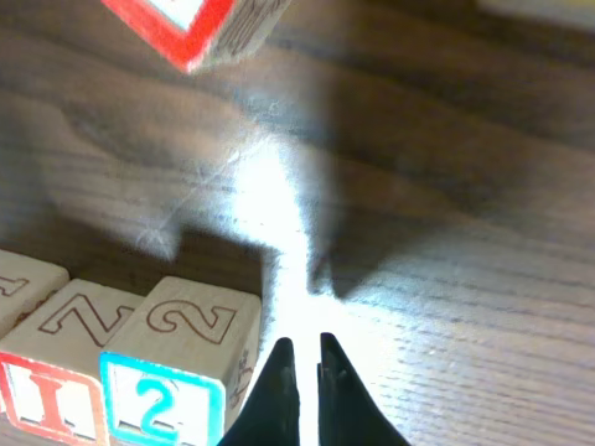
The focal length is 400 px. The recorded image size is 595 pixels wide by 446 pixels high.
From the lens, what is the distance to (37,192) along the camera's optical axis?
0.360 feet

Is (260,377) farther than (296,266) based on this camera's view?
No

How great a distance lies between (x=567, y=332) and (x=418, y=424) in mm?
50

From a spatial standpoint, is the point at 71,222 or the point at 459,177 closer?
the point at 459,177

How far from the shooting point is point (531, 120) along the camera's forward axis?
79 millimetres

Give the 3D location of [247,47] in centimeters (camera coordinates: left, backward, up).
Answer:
(0.9, -7.4, 3.2)

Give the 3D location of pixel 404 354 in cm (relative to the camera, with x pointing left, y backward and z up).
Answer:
(-2.9, -11.0, -3.6)

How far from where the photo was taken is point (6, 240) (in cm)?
12.0

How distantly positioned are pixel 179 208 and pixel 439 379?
0.085m

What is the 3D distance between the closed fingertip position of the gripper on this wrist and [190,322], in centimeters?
2.7

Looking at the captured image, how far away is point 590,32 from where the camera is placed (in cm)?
7.1

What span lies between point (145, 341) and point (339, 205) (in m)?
0.055

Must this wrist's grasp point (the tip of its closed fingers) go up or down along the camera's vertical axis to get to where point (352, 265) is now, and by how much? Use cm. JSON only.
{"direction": "up", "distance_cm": 2.4}

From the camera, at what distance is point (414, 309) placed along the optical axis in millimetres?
103

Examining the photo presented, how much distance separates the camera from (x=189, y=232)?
0.347 ft

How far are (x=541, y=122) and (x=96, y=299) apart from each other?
0.389ft

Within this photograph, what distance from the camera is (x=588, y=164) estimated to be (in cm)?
8.0

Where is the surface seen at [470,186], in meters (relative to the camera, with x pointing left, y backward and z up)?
(-0.037, -0.087, 0.008)

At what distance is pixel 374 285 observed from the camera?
0.102 meters

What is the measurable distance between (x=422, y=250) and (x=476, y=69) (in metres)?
0.041

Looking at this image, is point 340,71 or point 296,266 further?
point 296,266

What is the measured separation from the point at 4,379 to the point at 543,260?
133 mm

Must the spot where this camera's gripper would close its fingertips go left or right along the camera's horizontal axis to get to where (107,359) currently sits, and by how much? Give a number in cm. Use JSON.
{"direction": "left", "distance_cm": 4.2}

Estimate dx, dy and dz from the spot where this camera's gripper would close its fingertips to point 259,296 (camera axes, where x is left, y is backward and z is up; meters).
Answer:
(0.010, -0.016, 0.014)

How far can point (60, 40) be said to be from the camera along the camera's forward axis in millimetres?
89
